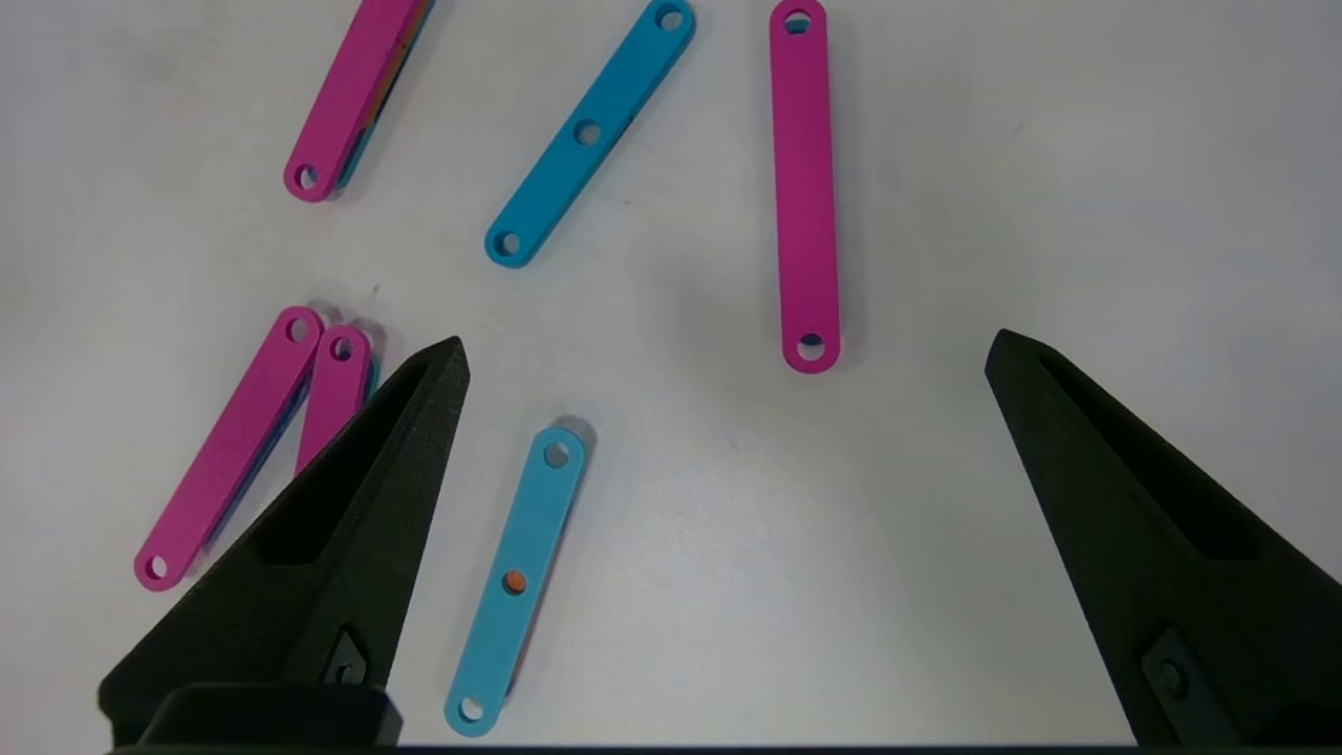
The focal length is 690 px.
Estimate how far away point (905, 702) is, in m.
0.244
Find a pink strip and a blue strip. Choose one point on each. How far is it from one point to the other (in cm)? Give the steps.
Pink strip: at (799, 50), depth ≈ 23.5 cm
Blue strip: at (650, 50), depth ≈ 24.8 cm
Gap in the image plane ≈ 5.2 cm
Depth gap = 24.8 − 23.5 = 1.3 cm
Straight-line distance = √(gap in the image plane² + depth gap²) = √(5.2² + 1.3²) = 5.4 cm
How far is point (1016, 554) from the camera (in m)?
0.241
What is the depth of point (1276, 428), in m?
0.232
